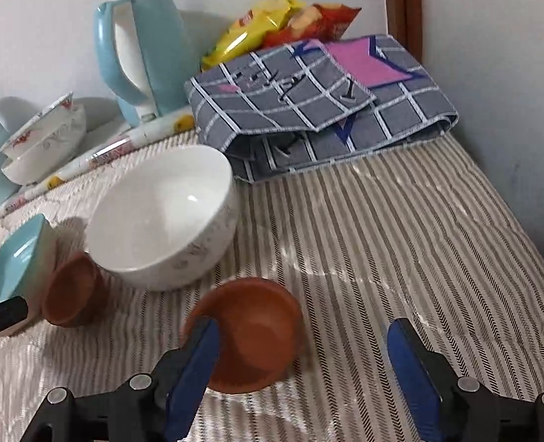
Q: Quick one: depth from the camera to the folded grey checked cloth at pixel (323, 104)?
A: The camera is 297 mm from the folded grey checked cloth at pixel (323, 104).
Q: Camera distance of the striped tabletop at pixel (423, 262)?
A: Somewhere near 194 mm.
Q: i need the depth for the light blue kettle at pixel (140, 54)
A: About 344 mm from the camera.
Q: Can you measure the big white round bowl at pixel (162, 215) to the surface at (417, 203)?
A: About 215 mm.
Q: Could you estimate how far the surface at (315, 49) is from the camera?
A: I'd estimate 312 mm.
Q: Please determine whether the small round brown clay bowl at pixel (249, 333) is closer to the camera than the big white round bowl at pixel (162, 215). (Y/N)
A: Y
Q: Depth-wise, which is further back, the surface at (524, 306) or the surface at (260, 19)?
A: The surface at (260, 19) is deeper.
